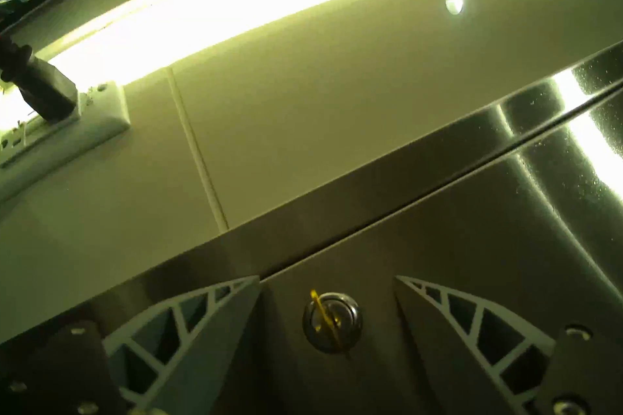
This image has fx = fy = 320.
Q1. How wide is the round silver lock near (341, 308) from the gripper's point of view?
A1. 2.2 cm

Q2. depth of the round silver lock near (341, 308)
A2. 11.8 cm

